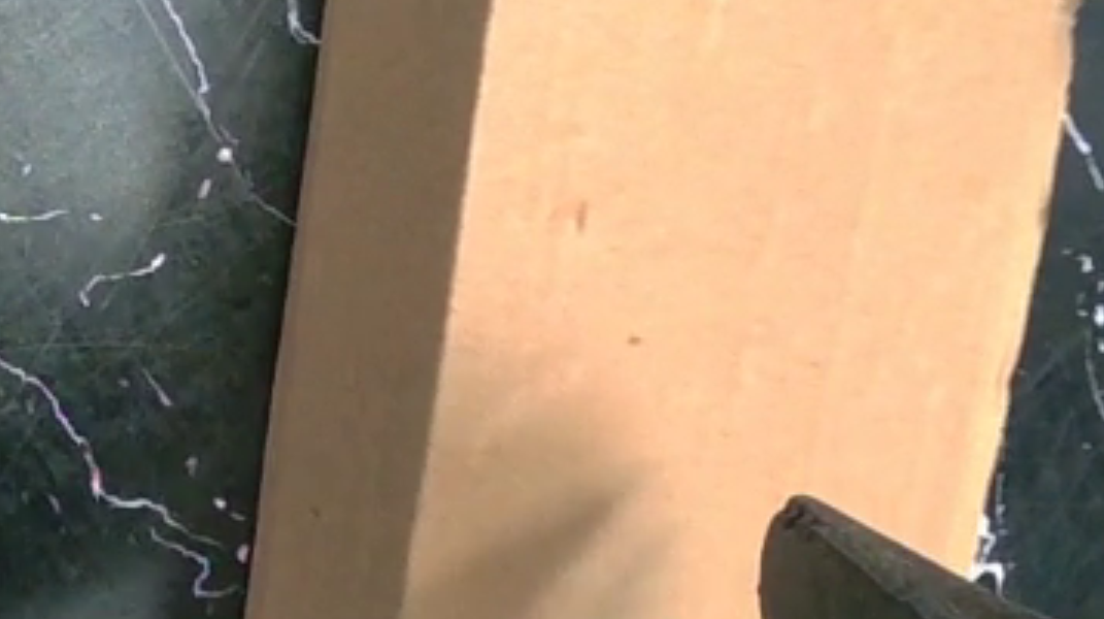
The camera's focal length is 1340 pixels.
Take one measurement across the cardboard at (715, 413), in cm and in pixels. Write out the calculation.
Real size ≈ 10.4 cm
Edges: (280, 362), (995, 447)
Apparent size = √((995 − 280)² + (447 − 362)²) = 720 px
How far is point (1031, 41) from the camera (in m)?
0.181
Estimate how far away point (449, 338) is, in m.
0.149
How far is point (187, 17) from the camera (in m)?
0.180
